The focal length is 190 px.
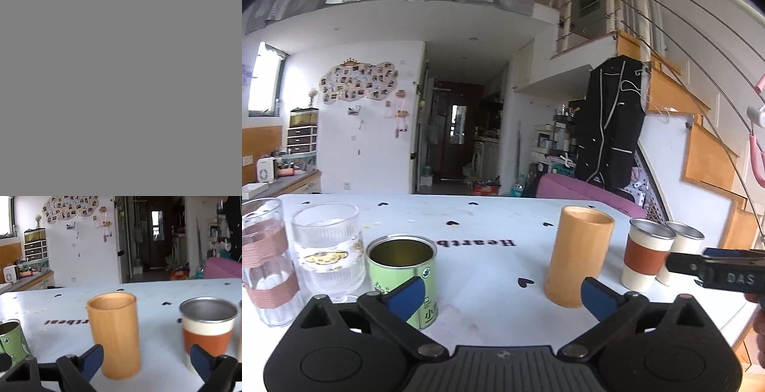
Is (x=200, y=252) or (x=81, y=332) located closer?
(x=81, y=332)

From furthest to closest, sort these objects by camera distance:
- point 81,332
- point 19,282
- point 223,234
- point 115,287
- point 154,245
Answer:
point 154,245 > point 19,282 > point 223,234 > point 115,287 > point 81,332

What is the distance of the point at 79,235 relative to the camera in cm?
256.0

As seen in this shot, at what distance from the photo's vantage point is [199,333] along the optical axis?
8.38 inches

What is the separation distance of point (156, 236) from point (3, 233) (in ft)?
10.981

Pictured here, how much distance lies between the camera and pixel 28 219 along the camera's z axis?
255.8cm

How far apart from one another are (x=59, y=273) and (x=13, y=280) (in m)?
0.772

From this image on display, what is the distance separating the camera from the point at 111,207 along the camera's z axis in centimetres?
238.1

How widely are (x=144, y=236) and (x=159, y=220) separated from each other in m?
0.559

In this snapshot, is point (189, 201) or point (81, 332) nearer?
point (81, 332)

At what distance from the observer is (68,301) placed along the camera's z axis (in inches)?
24.99

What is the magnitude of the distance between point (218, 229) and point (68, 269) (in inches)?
82.79

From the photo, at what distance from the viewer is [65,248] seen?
8.675ft

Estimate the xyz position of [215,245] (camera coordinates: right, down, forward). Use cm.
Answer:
(80.1, -43.3, 143.0)

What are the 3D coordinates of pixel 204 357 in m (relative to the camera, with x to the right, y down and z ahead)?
(0.047, 0.037, 0.096)

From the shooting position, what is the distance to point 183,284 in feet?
2.260

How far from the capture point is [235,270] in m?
0.811

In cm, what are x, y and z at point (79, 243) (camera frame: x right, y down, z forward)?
(-61.8, -72.6, 259.7)

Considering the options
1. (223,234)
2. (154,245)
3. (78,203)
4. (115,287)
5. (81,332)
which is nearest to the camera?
(81,332)

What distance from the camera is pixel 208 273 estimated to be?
1135mm

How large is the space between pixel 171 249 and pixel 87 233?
97.20 inches

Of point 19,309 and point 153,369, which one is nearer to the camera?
point 153,369

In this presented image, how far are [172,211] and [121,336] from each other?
176.30 inches
